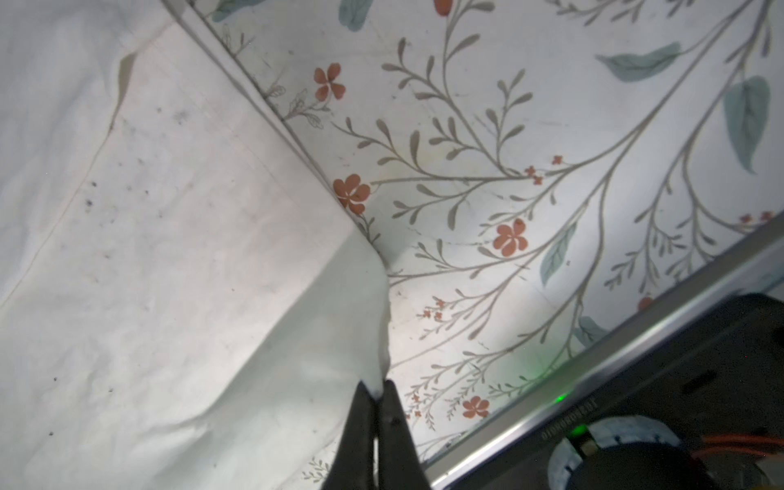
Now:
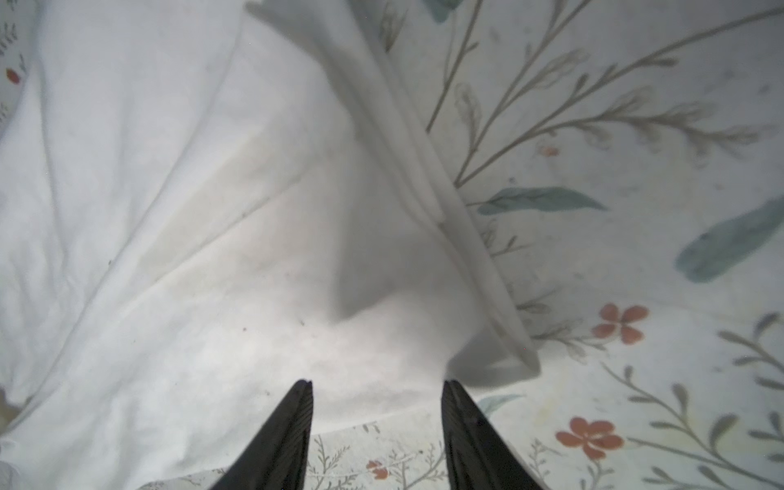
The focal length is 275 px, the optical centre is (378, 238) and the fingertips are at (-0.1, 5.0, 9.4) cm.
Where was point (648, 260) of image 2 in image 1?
[323, 23]
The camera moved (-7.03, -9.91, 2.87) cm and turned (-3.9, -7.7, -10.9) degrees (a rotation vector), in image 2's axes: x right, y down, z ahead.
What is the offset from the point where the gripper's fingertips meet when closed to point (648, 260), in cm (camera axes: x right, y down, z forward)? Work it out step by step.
Same point in image 1: (323, 23)
Lens distortion: small
Without the rotation = (323, 23) rotated by (3.9, 7.7, 10.9) degrees = (404, -10)
Parallax in y = -10 − 260 = -270 px
Pixels from centre = -10 − 238 = -248 px
Depth = (focal length × move down − pixels from centre × move ahead) ÷ parallax = (275 × (-9.91) − (-248) × 2.87) ÷ (-270) = (-2725.25 − (-711.76)) ÷ (-270) = -2013.49 ÷ (-270) = 7.5 cm
Right of the camera = (x − centre x) × depth ÷ focal length = (648 − 378) × 7.5 ÷ 275 = 7.4 cm
Down from the camera = (y − centre y) × depth ÷ focal length = (260 − 238) × 7.5 ÷ 275 = 0.6 cm
Offset = (right, down, depth) − fingertips = (7.4, 0.6, 7.5) − (-0.1, 5.0, 9.4) = (7.5, -4.4, -1.9) cm
Is that point where the fingertips would close? no
